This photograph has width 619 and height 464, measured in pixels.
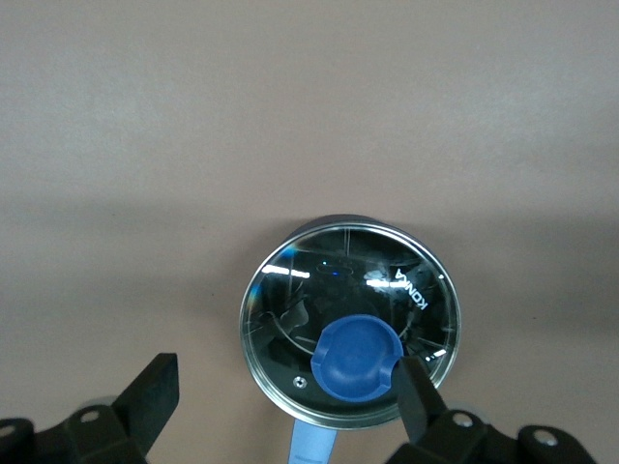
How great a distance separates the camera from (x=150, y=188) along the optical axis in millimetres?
361

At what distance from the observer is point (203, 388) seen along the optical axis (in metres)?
0.396

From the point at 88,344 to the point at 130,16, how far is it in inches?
12.74

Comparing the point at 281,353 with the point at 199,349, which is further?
the point at 199,349

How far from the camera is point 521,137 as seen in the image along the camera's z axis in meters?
0.350

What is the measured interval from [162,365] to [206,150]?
258mm

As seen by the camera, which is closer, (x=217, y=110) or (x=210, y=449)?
(x=217, y=110)

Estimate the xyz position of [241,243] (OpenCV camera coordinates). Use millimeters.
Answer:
(-70, 7, 369)

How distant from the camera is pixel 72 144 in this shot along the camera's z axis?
0.354 metres

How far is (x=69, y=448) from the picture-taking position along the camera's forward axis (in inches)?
3.75

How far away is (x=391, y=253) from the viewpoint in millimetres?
291

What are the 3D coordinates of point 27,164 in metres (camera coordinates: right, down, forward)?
(-0.274, -0.069, 0.358)

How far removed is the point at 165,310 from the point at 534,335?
0.379 meters

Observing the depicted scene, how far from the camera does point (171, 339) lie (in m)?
0.387

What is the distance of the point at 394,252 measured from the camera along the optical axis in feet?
0.948

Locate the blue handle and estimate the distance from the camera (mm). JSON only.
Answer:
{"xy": [311, 449], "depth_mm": 315}

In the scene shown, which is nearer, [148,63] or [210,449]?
[148,63]

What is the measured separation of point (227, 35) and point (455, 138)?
0.753ft
